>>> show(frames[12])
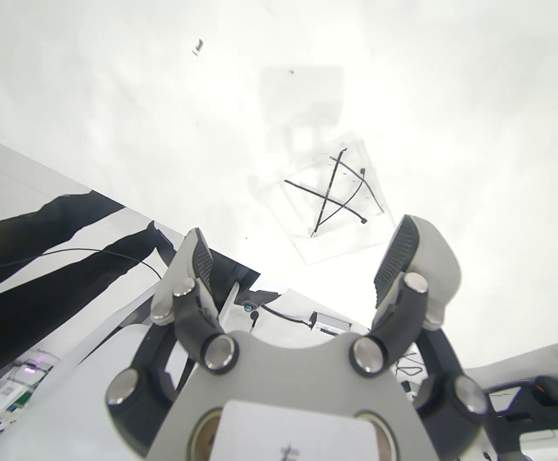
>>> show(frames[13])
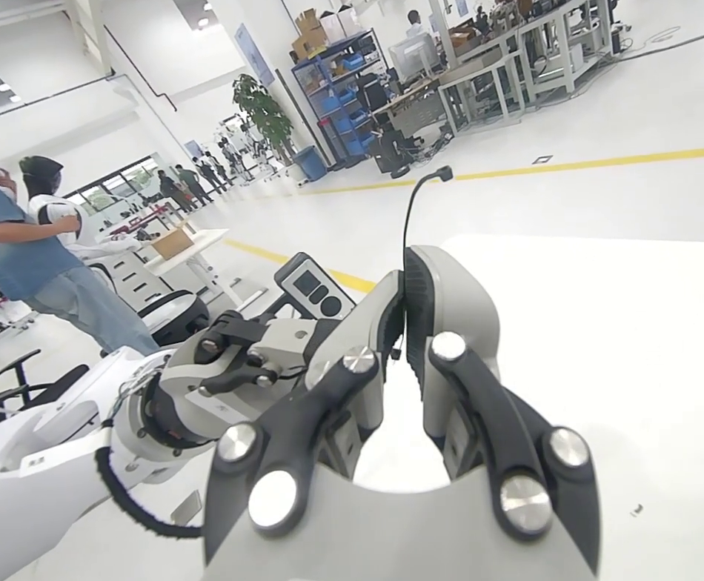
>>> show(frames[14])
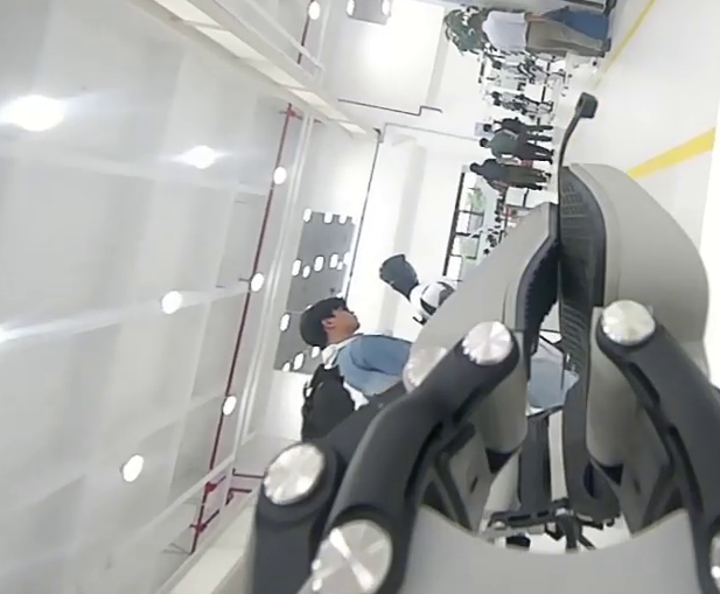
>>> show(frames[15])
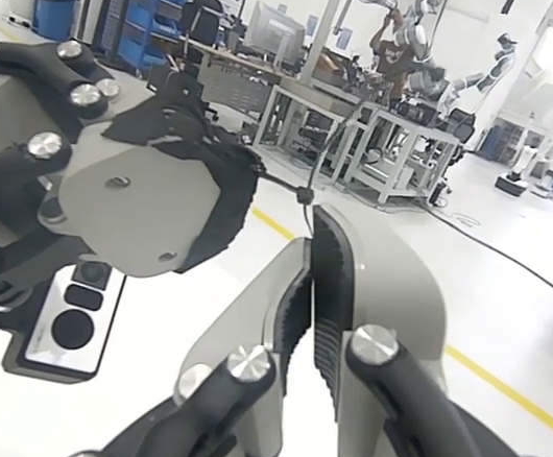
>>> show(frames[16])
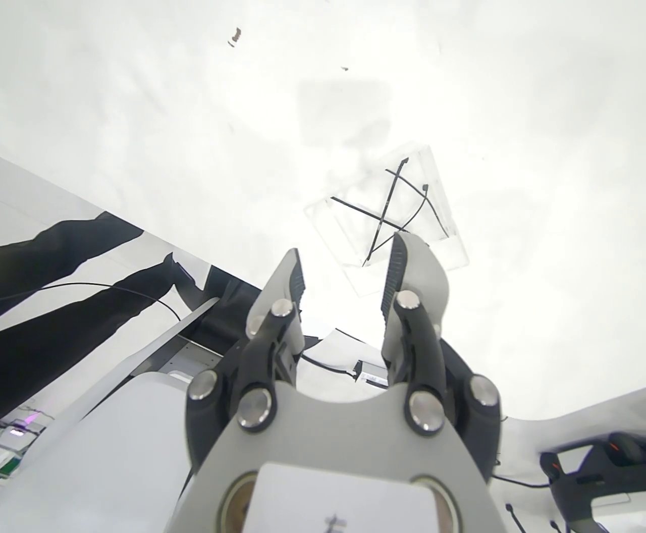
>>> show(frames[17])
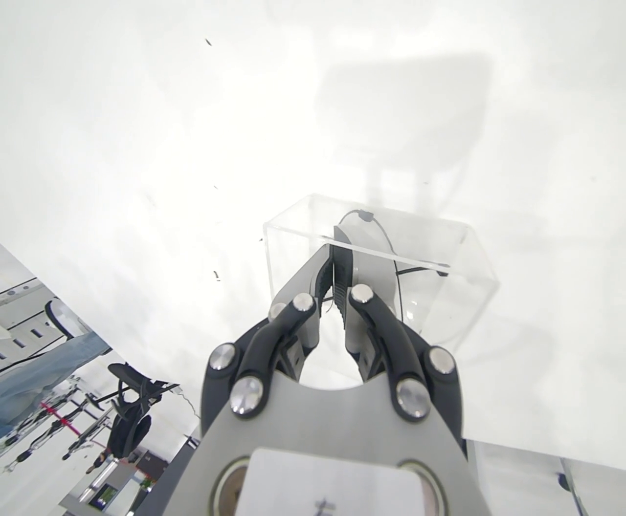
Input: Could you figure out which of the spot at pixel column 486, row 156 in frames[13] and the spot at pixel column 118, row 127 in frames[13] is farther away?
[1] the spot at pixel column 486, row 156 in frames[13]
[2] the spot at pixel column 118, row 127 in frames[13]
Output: [2]
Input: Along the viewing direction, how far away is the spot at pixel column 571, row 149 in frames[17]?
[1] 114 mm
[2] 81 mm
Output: [2]
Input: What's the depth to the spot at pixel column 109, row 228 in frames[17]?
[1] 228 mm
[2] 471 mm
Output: [1]
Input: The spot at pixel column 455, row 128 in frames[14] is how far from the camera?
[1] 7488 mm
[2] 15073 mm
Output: [1]
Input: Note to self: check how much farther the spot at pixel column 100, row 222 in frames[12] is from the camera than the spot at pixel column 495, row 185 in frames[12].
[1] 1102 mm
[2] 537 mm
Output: [1]
